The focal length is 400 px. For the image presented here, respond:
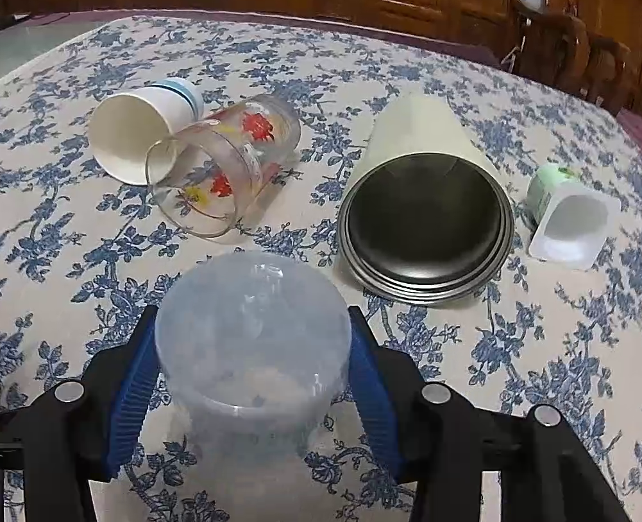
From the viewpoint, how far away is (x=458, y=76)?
1.691 feet

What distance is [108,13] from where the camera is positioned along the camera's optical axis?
1.085 m

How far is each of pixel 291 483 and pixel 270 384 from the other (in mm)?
82

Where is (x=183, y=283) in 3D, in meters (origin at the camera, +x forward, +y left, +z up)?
(0.110, 0.040, -0.007)

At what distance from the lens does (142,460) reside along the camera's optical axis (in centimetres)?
14.1

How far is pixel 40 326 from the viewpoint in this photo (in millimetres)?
171

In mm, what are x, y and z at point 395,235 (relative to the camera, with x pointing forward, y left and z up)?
(225, -43, 14)

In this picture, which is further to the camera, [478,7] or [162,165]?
[478,7]

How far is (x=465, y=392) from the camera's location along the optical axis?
187 mm

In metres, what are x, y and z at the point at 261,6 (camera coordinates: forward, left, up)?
(1.111, 0.169, 0.845)

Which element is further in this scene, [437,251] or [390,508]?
[437,251]

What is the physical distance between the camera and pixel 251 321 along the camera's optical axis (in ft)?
0.348

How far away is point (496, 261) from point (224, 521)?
17.6 cm

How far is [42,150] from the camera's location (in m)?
0.277

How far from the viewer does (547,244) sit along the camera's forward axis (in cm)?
25.8

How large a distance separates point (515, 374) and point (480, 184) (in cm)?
10.5

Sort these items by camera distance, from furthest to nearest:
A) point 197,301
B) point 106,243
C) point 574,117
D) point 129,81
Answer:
1. point 574,117
2. point 129,81
3. point 106,243
4. point 197,301

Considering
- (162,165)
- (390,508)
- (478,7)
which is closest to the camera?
(390,508)

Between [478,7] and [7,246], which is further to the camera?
[478,7]

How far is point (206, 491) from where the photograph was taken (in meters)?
0.139

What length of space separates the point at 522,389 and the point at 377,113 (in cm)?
29.8

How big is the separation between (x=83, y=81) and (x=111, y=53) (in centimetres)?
11.2

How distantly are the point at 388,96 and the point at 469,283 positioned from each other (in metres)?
0.289
